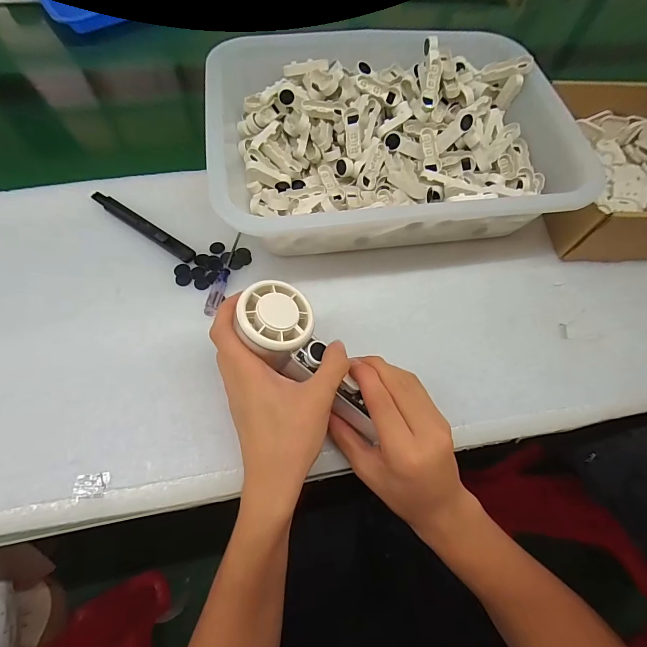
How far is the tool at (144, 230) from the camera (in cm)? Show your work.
Edge pixels: (94, 193), (193, 260)
Physical size across the view ≈ 12.3 cm
Size in the image = √((193 - 94)² + (260 - 193)²) = 120 px
Focal length ≈ 360 px
Depth = focal length · physical size / size in the image = 360 · 12.3 / 120 = 36.9 cm
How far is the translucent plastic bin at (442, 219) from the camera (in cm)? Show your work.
Edge pixels: (207, 181), (601, 159)
Physical size across the view ≈ 42.6 cm
Size in the image = √((601 - 207)² + (181 - 159)²) = 395 px
Depth = focal length · physical size / size in the image = 360 · 42.6 / 395 = 38.8 cm
